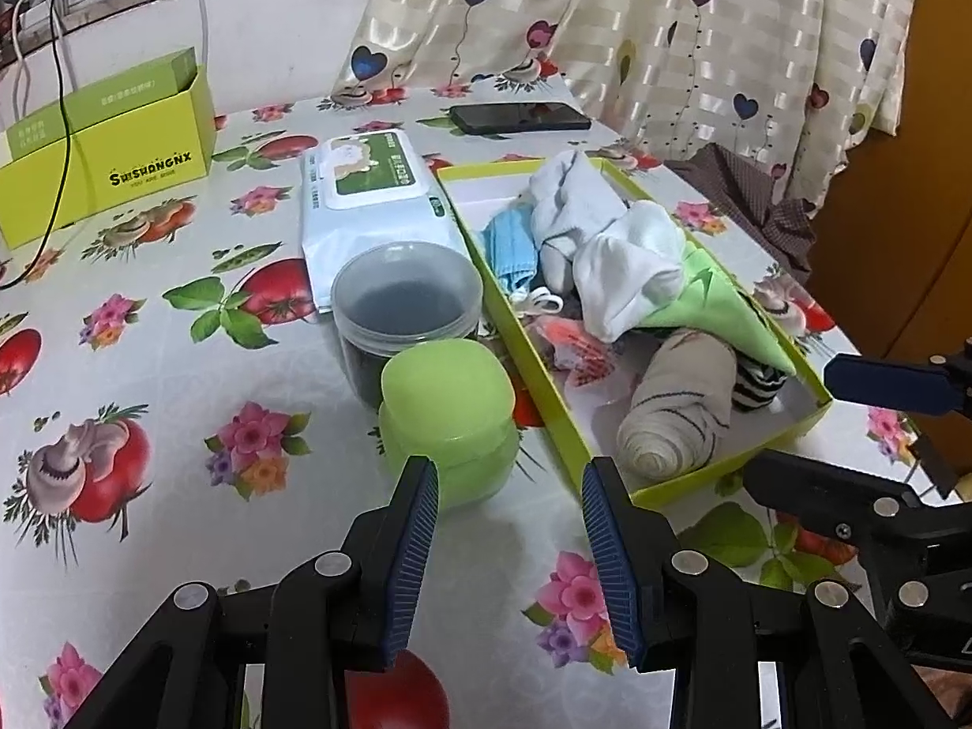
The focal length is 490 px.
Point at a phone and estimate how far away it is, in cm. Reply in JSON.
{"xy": [519, 116], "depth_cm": 53.2}
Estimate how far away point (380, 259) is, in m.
0.229
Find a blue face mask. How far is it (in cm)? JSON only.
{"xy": [509, 245], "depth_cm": 28.4}
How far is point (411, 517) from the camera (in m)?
0.097
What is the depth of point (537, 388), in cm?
23.6
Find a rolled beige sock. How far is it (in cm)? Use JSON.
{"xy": [679, 407], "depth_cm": 19.9}
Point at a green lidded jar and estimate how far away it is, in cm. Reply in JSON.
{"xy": [448, 418], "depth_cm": 17.0}
